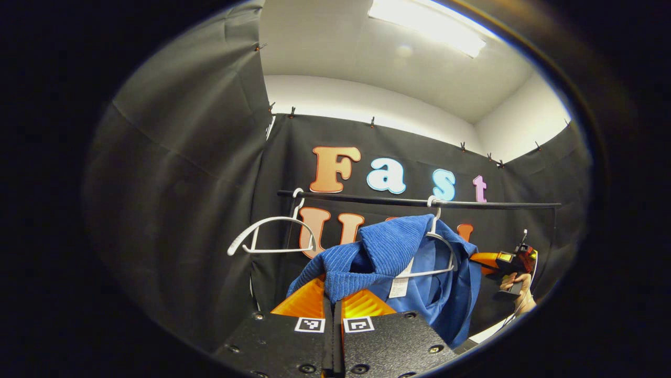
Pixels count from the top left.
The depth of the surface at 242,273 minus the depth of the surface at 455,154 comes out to -26.7 cm.
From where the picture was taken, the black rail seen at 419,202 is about 33.4 cm away.
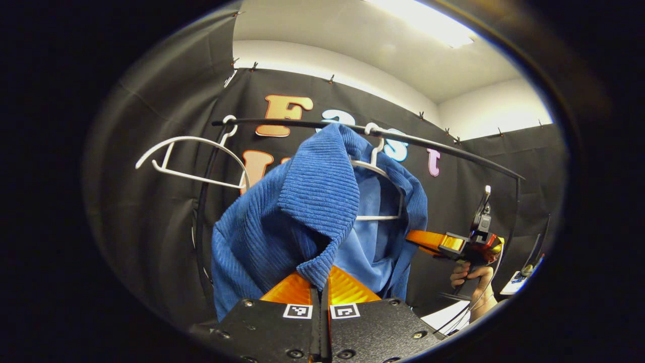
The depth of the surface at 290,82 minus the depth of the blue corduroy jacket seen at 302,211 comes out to 72.8 cm.
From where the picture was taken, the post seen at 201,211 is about 29.6 cm away.
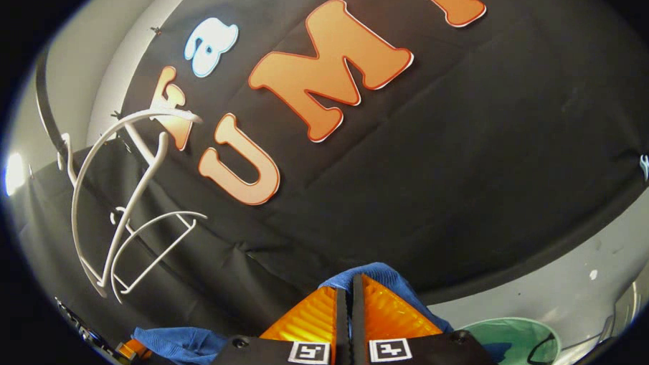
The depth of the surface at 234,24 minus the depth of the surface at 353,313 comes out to 44.8 cm.
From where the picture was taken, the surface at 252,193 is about 76.8 cm away.
